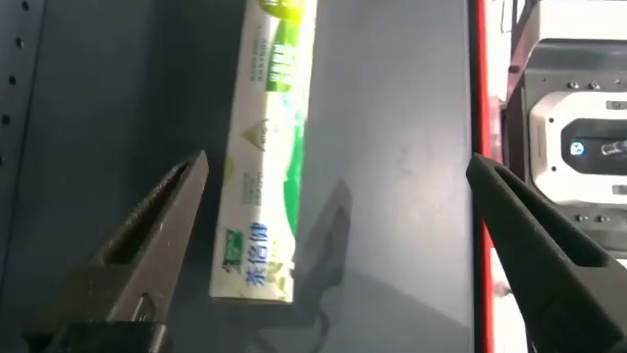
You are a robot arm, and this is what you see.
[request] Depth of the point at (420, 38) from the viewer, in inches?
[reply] 9.1 inches
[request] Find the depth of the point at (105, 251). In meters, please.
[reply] 0.079 meters
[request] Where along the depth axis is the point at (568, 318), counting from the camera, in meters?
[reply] 0.075 meters
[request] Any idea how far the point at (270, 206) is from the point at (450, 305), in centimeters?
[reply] 13.3 centimeters
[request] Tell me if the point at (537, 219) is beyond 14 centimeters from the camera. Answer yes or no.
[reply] No
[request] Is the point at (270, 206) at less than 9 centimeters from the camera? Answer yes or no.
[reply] No
